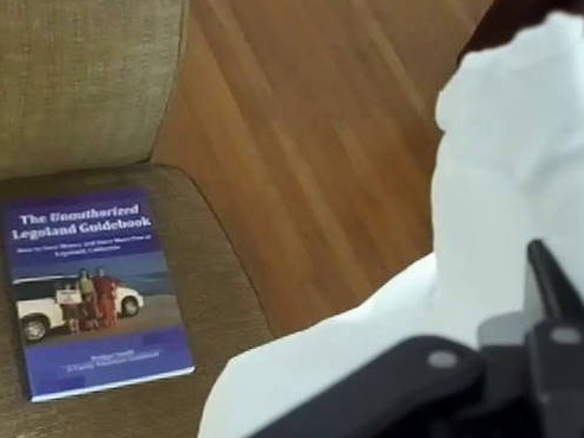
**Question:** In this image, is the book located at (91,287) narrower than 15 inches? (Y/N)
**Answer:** Y

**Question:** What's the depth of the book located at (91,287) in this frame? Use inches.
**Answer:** 35.0

